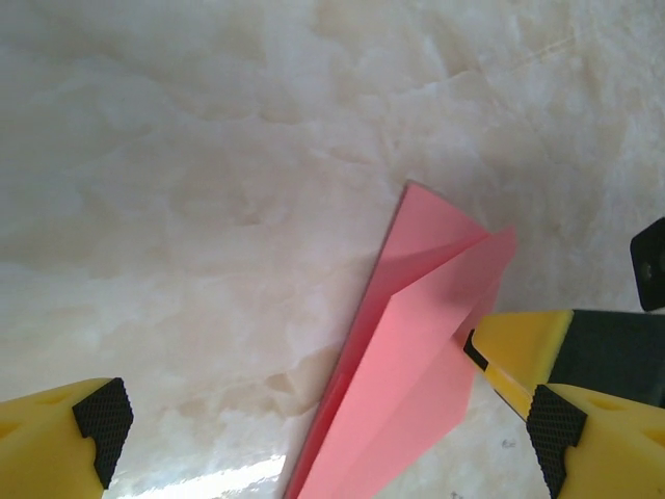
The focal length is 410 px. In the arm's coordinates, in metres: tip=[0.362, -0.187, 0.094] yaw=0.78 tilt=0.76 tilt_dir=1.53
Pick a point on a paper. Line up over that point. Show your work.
Paper: at (398, 390)
Going straight down, the gripper lands at: (211, 346)
Gap right in the picture ≈ 0.094 m
Gap up in the picture ≈ -0.031 m
Picture right, in the arm's axes = (cos(yaw), sin(yaw)) = (cos(0.78), sin(0.78)) = (0.711, 0.703)
Picture up, in the arm's axes = (-sin(yaw), cos(yaw)) = (-0.703, 0.711)
Move = gap right × picture right + gap up × picture up = 0.094 × (0.711, 0.703) + (-0.031) × (-0.703, 0.711) = (0.089, 0.044) m
Goal = tip + move = (0.362, -0.187) + (0.089, 0.044) = (0.451, -0.143) m
Length of the move = √(0.089² + 0.044²) = 0.099 m
Lined up already (within 0.02 m)? 0.099 ≥ 0.02, so no
